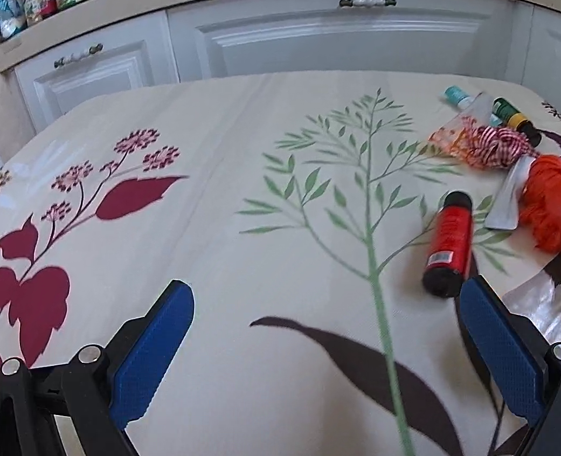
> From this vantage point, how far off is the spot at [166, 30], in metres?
0.520 metres
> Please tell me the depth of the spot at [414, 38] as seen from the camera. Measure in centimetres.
58.5 centimetres
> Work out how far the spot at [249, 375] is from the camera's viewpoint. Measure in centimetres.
14.3 centimetres
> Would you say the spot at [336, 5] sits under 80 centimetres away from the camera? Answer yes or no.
yes
